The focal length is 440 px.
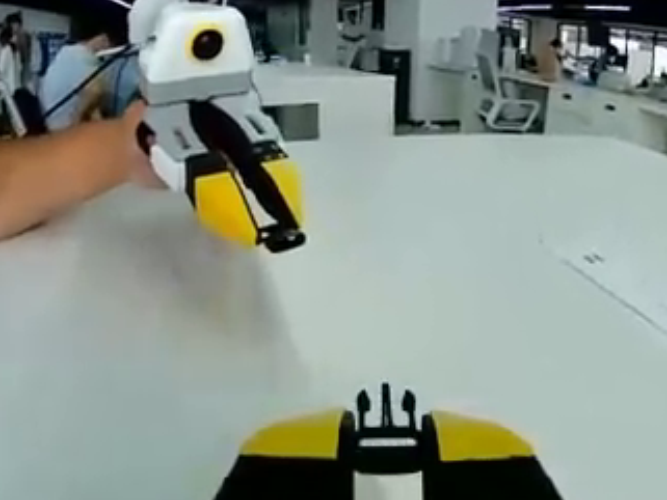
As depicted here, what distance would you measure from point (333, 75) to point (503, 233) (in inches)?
72.73

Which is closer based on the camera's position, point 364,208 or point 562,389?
point 562,389

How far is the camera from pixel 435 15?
4123 millimetres

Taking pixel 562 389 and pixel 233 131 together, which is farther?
pixel 233 131

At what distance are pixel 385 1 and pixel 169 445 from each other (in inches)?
219.64

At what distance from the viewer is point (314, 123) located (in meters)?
2.045

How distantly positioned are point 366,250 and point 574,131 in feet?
8.850

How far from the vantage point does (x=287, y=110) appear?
6.563 feet

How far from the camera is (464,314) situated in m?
0.253

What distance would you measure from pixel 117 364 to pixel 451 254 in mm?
242

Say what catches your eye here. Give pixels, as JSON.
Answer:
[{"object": "buckle", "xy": [385, 418]}]

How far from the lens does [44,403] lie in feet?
0.591

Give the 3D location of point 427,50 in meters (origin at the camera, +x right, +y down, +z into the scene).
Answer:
(0.954, -2.114, 4.266)

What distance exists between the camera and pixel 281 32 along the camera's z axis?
202.37 inches

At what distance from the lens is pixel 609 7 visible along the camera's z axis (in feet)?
13.779

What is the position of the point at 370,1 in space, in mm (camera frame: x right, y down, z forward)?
(408, -3188, 5007)

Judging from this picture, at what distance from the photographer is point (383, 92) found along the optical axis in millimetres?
2051

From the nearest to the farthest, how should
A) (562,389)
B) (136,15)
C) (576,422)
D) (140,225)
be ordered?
(576,422) → (562,389) → (136,15) → (140,225)
